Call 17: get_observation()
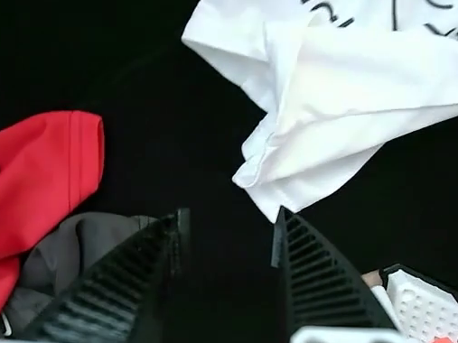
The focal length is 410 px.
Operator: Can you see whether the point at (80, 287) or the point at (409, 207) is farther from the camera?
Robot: The point at (409, 207)
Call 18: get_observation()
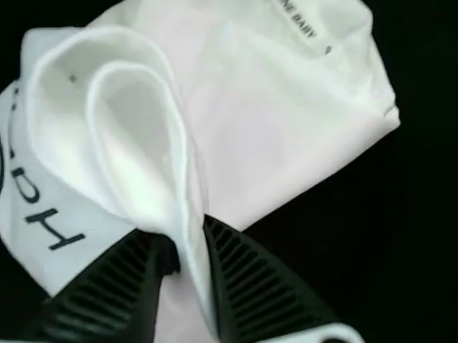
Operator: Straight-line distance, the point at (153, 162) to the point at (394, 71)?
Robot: Approx. 14.9 cm
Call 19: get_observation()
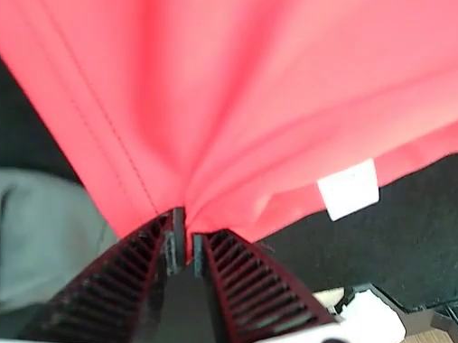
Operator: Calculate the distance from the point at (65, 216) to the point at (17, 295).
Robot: Approx. 4.8 cm
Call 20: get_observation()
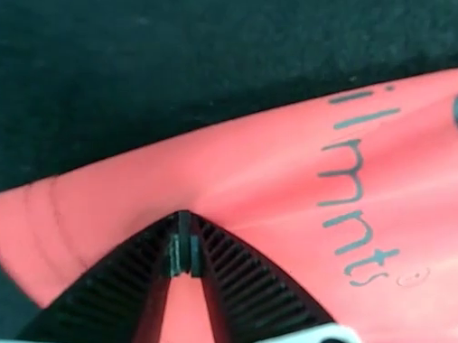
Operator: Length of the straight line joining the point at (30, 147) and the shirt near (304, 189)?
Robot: Approx. 9.2 cm
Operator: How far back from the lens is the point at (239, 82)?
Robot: Approx. 12.9 cm
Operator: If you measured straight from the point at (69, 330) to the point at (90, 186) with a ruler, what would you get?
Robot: Approx. 5.6 cm
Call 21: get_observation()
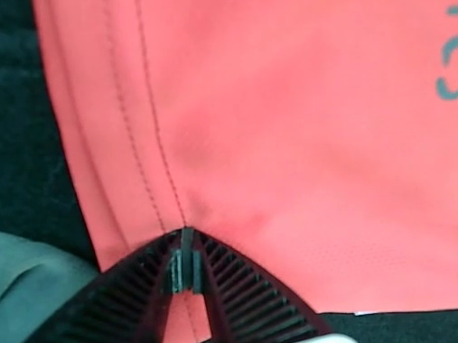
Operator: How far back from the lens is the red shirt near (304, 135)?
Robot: Approx. 12.9 cm
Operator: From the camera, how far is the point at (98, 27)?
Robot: Approx. 10.6 cm
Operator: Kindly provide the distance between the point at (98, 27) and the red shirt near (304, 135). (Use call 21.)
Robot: Approx. 6.8 cm
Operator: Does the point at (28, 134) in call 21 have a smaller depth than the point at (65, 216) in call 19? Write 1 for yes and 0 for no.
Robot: 1
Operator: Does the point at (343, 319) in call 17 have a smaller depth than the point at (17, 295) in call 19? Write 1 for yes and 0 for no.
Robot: 1
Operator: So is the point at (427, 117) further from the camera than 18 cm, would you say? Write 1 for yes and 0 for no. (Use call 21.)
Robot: 0
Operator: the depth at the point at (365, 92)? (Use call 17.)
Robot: Approx. 21.4 cm
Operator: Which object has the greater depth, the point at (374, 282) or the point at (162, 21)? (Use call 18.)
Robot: The point at (374, 282)
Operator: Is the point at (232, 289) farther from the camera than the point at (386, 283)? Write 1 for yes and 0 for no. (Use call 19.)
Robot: 0
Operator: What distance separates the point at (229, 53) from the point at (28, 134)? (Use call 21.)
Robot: Approx. 6.3 cm
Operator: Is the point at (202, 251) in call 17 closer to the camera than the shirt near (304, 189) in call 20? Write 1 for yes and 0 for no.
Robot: 0
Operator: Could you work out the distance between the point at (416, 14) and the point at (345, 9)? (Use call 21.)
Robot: Approx. 2.3 cm
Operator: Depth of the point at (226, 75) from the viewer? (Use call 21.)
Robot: Approx. 11.7 cm
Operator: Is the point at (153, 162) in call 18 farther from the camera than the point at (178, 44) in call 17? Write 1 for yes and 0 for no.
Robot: 0
